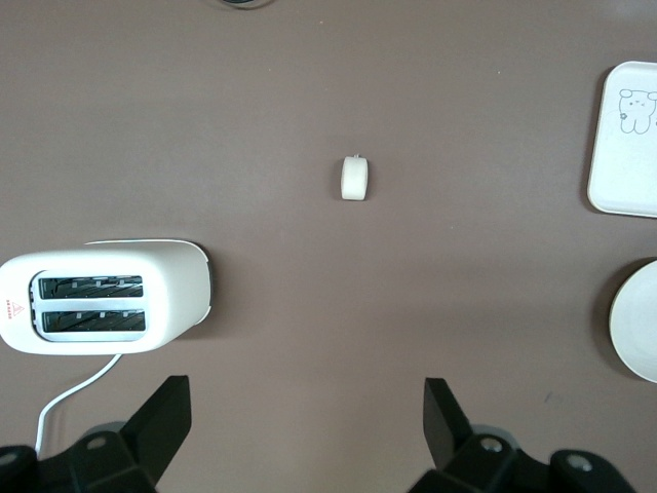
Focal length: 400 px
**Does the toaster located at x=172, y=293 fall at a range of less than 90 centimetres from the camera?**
Yep

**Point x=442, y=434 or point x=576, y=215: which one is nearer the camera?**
Point x=442, y=434

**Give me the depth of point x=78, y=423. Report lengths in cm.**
65.5 centimetres

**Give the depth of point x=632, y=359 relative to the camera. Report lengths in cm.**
61.0 centimetres

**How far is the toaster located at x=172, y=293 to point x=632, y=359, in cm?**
68.3 centimetres

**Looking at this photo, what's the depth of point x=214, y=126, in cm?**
61.0 centimetres

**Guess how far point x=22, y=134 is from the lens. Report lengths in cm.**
61.8 centimetres

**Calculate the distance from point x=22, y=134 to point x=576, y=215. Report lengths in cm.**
87.1 centimetres

